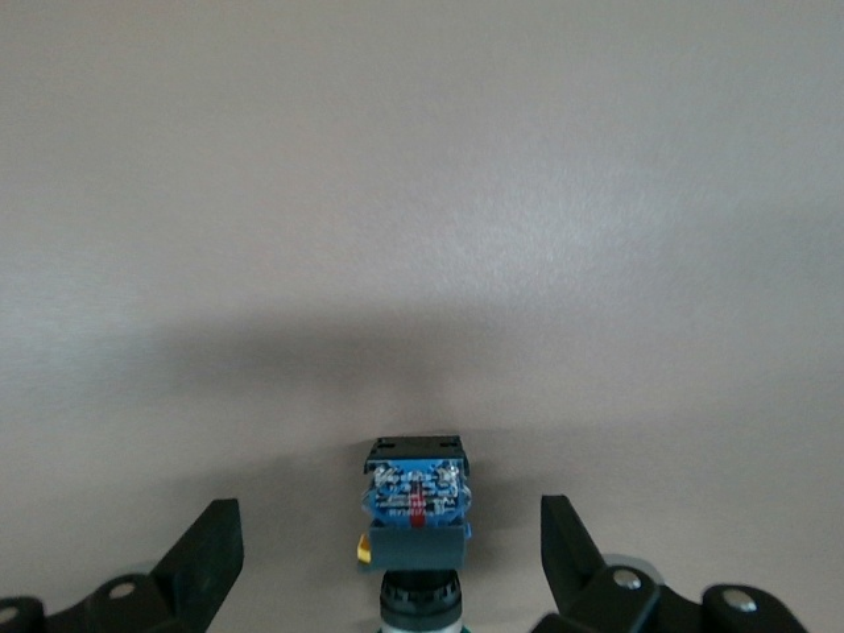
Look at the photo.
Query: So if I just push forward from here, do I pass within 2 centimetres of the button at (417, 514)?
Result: yes
